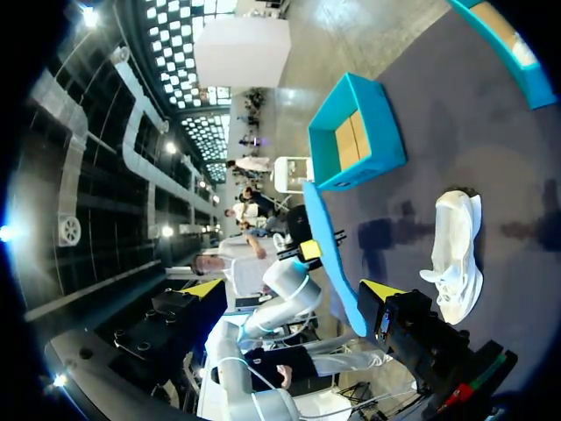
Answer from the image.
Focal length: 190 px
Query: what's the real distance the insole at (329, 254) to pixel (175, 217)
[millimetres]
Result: 7487 millimetres.
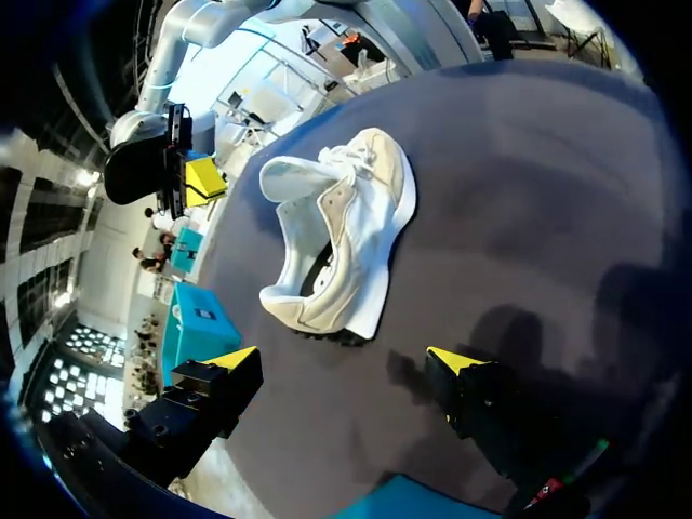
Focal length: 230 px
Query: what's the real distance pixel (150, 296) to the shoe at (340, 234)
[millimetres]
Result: 7396 millimetres.
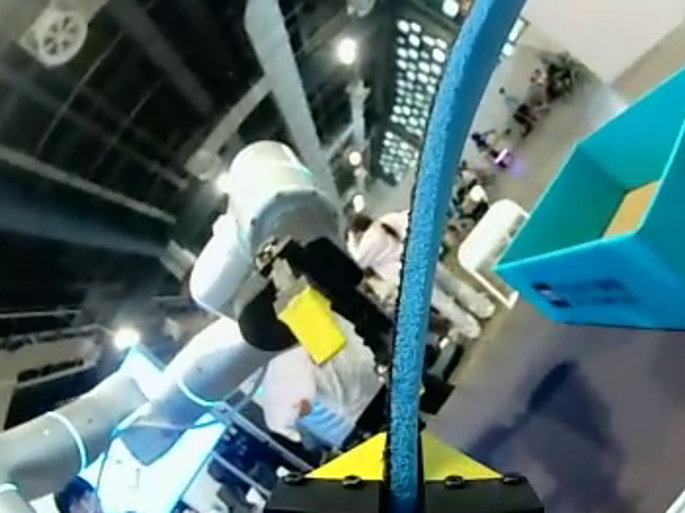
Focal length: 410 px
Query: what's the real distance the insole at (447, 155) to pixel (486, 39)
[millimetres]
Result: 26 millimetres.
